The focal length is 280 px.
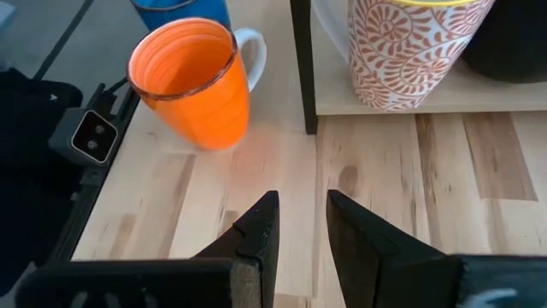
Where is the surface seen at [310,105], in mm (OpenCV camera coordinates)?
(27, -41, 230)

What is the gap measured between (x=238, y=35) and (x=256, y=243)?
0.715 ft

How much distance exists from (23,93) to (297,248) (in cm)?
78.4

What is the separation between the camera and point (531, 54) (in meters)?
0.19

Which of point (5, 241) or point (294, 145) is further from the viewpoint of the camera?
point (5, 241)

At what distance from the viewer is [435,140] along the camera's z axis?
0.27 m

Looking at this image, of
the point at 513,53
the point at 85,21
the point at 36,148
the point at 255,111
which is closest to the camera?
the point at 513,53

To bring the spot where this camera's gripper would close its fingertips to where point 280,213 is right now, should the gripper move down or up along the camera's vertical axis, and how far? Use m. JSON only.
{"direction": "down", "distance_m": 0.035}

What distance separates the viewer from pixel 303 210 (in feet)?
0.83

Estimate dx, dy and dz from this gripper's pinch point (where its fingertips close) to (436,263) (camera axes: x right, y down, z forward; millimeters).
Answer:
(14, -1, -66)

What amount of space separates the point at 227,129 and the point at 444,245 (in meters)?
0.21

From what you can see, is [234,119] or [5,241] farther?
[5,241]

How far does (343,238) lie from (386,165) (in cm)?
20.0

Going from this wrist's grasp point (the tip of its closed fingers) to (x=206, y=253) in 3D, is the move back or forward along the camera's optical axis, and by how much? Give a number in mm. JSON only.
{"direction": "back", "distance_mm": 49}

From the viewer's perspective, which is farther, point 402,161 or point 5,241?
point 5,241

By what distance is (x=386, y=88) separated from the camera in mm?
209

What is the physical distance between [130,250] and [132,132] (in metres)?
0.14

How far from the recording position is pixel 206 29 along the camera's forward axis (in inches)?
9.32

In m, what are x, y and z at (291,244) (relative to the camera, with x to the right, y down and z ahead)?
(0.012, 0.077, 0.240)

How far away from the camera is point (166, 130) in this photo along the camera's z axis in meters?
0.32

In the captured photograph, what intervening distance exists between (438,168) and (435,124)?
0.164 feet

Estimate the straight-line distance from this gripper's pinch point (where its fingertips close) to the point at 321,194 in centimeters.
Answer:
15.3

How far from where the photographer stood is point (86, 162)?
0.923 feet

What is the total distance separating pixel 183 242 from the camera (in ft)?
0.83

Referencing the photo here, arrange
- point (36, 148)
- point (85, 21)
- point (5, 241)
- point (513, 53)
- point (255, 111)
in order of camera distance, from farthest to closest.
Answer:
point (85, 21), point (36, 148), point (5, 241), point (255, 111), point (513, 53)

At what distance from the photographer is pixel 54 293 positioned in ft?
0.12

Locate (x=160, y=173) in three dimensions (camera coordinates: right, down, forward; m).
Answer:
(-0.124, 0.019, 0.291)
